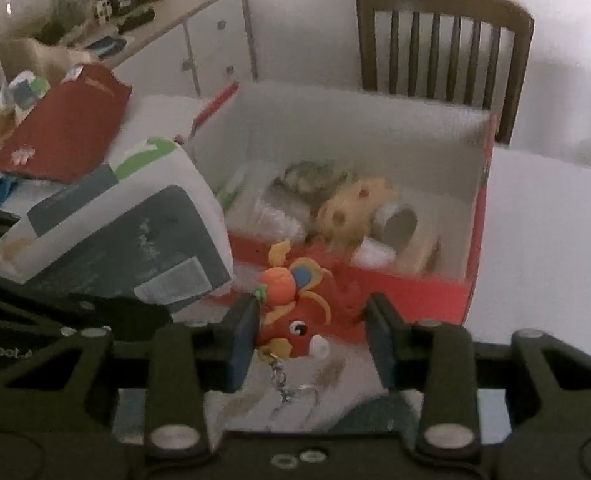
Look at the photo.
Operator: Is it the red box lid at column 68, row 131 or the red fish toy keychain at column 293, row 312 that's farther from the camera?
Robot: red box lid
Operator: Is it point column 143, row 22 or the yellow spotted toy at column 356, row 206 that's farther from the camera?
Robot: point column 143, row 22
Operator: Is it the cluttered sideboard at column 175, row 19 or point column 399, row 45 that's farther from the camera?
Robot: point column 399, row 45
Operator: Is it point column 554, row 9 or point column 259, row 394 that's farther from the camera?
Robot: point column 554, row 9
